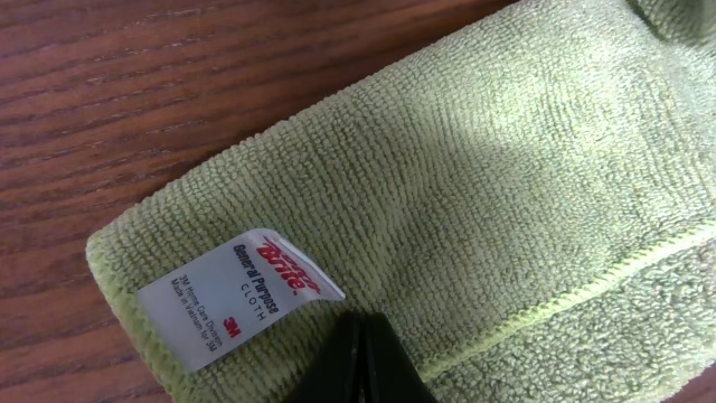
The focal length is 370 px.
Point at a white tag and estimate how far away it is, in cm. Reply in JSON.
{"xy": [242, 293], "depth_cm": 8.7}
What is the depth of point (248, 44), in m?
0.102
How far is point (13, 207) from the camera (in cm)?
9.4
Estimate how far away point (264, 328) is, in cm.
8.7
